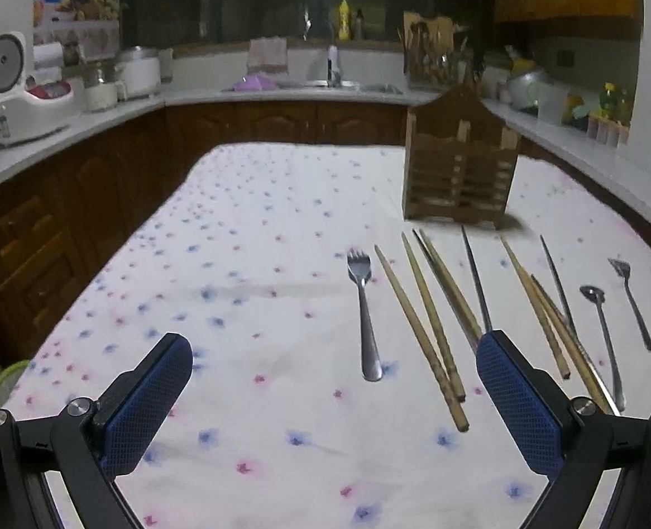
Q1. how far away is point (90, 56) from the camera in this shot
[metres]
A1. I'd estimate 1.418 metres.

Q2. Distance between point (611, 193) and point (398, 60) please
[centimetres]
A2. Close to 147.3 centimetres.

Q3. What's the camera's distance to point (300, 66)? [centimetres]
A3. The camera is 168.5 centimetres from point (300, 66).

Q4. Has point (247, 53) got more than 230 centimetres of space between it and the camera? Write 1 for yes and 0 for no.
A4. 0

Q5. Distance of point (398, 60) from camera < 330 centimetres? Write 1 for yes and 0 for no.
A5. 1

